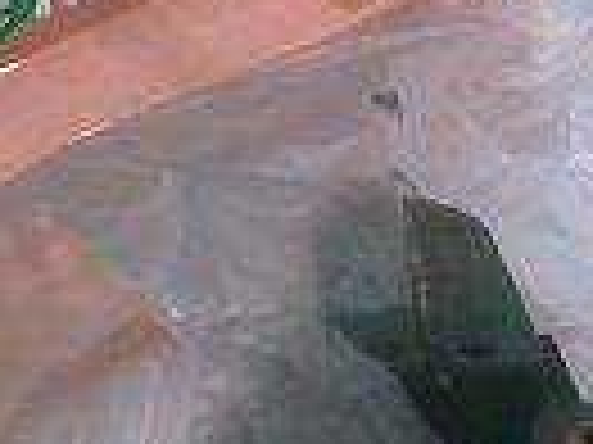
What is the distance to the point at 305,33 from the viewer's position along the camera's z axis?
45.1 centimetres

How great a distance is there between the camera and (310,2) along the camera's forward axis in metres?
0.471

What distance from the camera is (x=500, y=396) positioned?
3.10 inches

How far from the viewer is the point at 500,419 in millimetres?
79

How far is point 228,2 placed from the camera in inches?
19.03
